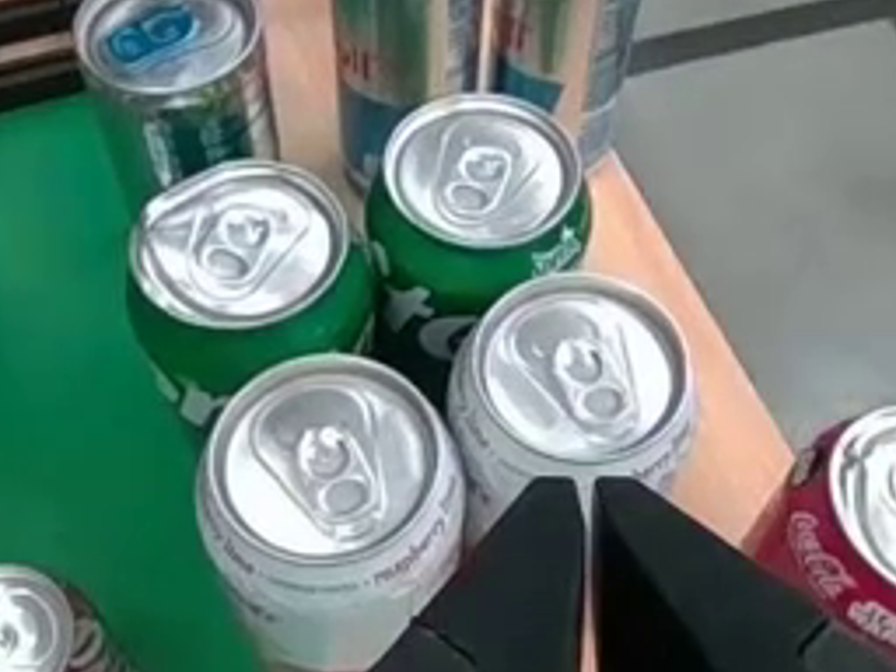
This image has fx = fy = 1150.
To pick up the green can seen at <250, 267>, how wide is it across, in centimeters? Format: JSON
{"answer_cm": 6.0}

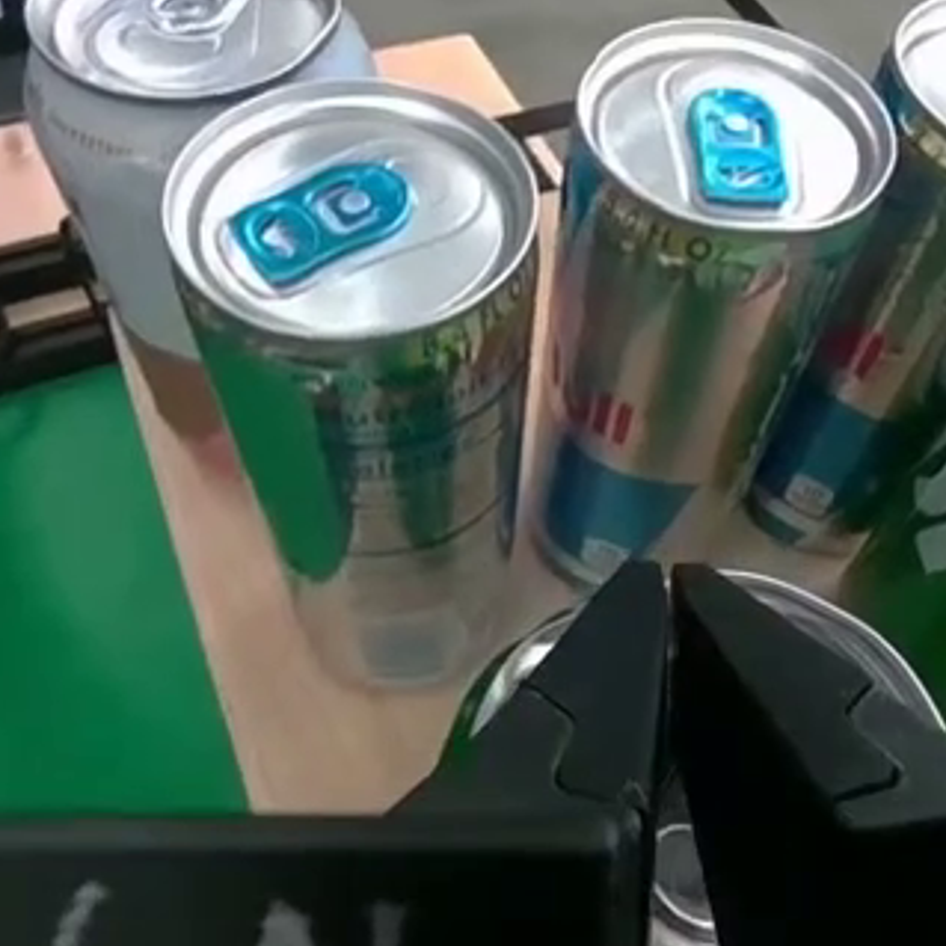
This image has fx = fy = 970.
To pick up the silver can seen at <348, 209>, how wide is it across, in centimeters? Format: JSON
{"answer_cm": 4.7}

